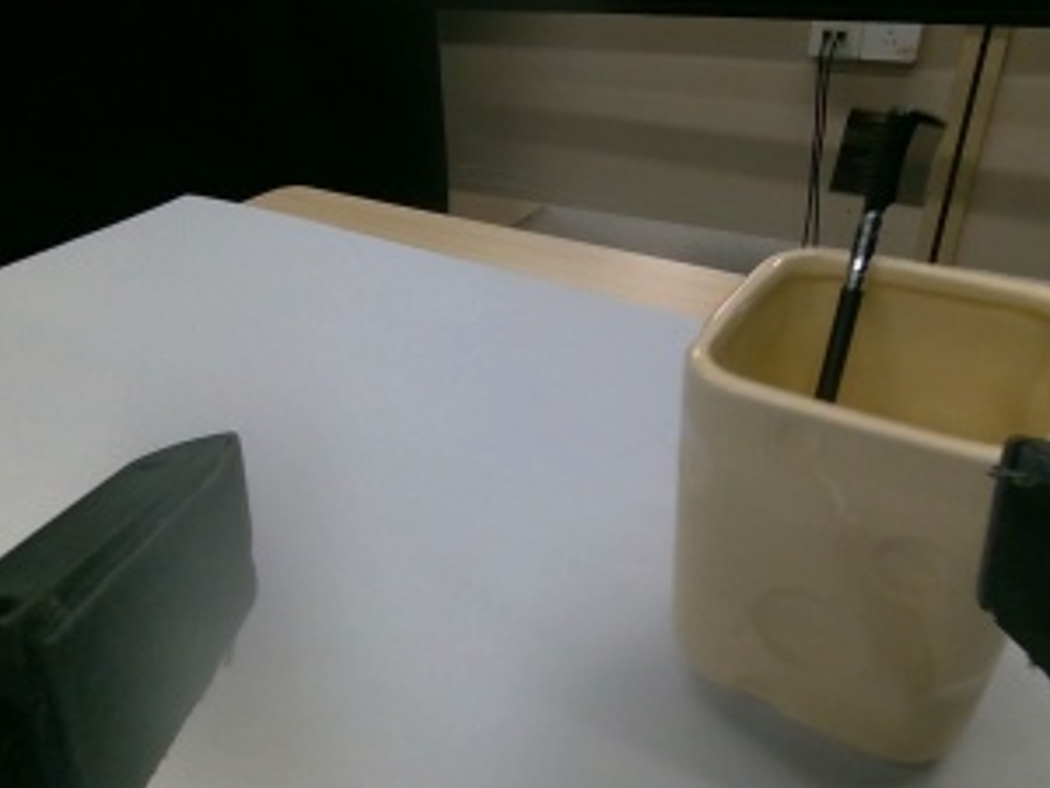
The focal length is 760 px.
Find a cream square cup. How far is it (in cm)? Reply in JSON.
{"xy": [831, 509], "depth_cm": 16.2}
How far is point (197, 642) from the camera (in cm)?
7.8
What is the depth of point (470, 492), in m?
0.31
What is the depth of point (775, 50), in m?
1.30
